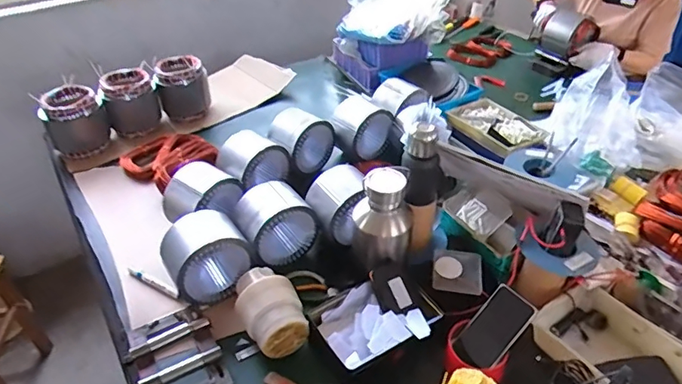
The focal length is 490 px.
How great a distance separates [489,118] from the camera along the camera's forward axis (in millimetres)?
1471

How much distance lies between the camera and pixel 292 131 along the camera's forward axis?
4.251 feet

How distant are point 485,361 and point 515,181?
13.48 inches

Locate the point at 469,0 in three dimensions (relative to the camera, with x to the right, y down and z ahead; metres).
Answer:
(0.694, -1.032, 2.666)

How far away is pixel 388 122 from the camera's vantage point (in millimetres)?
1361

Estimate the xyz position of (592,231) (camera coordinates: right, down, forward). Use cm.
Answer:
(54.2, 8.5, 106.4)

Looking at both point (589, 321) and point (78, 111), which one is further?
point (78, 111)

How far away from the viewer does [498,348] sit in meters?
0.85

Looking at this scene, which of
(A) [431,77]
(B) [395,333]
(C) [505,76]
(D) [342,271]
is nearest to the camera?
(B) [395,333]

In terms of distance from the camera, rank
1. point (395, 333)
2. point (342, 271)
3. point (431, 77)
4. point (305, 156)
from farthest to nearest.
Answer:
1. point (431, 77)
2. point (305, 156)
3. point (342, 271)
4. point (395, 333)

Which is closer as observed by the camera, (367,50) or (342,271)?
(342,271)

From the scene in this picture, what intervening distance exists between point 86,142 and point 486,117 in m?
1.16

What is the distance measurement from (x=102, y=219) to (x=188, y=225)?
13.38 inches

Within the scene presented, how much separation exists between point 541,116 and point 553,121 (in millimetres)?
92

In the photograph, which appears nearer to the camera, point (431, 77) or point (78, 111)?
point (78, 111)

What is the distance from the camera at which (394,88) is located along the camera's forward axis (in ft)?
4.61

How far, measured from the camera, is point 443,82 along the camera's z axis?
1.65 meters

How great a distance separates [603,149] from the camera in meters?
1.29

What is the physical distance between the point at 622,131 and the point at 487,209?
1.849 ft

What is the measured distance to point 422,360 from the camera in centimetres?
89.6

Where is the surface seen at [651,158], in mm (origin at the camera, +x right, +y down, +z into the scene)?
(844, -91, 1342)

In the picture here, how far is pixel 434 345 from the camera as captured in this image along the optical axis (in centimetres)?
90.2

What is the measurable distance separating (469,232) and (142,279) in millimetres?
702
